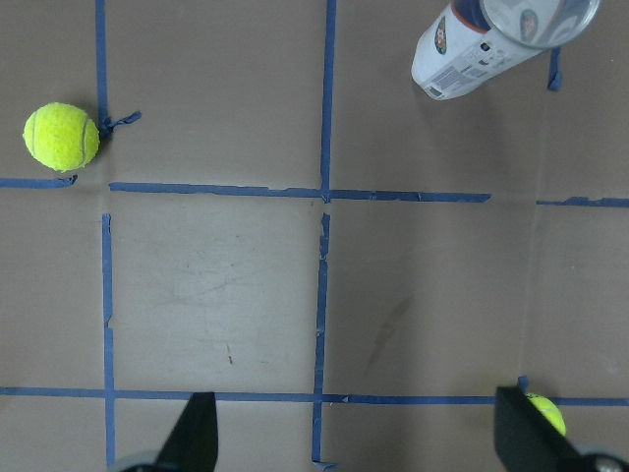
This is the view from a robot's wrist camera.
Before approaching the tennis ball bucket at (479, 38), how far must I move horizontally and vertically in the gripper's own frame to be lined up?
10.2 centimetres to the right and 18.0 centimetres up
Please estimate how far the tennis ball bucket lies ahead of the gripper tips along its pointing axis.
18.0 centimetres
